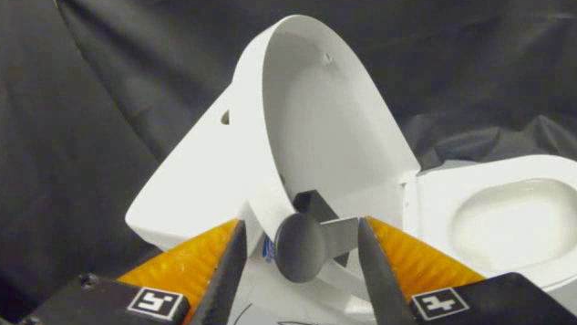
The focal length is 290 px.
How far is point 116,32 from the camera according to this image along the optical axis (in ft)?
2.475

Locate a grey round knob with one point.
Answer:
(299, 247)

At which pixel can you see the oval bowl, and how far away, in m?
[519,224], 0.406 m

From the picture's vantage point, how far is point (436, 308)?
0.074 metres

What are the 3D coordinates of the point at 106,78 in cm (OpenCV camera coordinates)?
(-67.6, -30.6, 88.2)

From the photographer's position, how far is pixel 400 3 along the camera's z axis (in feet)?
2.086

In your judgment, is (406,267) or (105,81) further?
(105,81)

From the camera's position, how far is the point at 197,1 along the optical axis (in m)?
0.694

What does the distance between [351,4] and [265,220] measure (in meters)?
0.735

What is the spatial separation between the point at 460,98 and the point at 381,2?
18.25 inches

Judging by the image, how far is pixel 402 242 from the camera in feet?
0.426

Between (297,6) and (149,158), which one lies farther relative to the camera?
(149,158)

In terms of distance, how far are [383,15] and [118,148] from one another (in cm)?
107.0

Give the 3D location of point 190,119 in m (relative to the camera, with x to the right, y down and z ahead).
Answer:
(-0.365, -0.172, 1.044)

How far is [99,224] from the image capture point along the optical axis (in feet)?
3.236

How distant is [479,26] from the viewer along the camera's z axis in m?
0.636

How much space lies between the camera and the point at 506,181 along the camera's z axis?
0.409m

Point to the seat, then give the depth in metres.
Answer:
(519, 176), 0.397 metres

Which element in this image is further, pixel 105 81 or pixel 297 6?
pixel 105 81

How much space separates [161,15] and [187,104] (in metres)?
0.373
